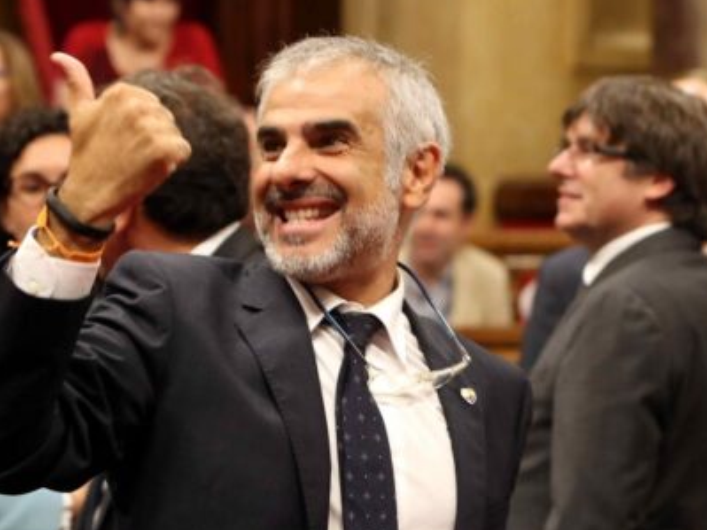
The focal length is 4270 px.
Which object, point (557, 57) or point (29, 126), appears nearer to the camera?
point (29, 126)

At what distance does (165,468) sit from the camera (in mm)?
4869

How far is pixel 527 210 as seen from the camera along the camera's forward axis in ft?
51.3

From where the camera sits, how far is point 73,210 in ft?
14.2

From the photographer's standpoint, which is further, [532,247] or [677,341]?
[532,247]

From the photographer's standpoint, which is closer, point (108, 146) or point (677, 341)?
point (108, 146)

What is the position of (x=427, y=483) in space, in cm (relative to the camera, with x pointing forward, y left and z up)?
(511, -9, -26)

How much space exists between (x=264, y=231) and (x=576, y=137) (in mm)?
2499

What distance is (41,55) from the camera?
1647 centimetres

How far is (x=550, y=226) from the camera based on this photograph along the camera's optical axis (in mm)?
15696

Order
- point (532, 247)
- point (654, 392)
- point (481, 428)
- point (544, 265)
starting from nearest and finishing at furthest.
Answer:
point (481, 428)
point (654, 392)
point (544, 265)
point (532, 247)

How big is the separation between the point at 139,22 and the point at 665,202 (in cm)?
619

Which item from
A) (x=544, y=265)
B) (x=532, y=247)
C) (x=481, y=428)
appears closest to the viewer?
(x=481, y=428)

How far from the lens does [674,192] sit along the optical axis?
24.4ft

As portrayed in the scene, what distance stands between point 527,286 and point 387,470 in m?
9.62

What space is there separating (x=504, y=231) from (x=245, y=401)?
10.5 meters

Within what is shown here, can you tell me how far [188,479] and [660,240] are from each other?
256cm

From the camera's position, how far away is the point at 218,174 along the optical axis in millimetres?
6289

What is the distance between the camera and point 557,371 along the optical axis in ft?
23.1

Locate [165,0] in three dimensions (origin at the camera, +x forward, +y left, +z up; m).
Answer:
(13.50, 0.59, 0.83)

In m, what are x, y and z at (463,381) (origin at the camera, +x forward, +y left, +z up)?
(5.40, -0.14, -0.15)

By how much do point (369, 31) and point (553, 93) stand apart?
0.91 m

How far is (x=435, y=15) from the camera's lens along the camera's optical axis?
15955 mm
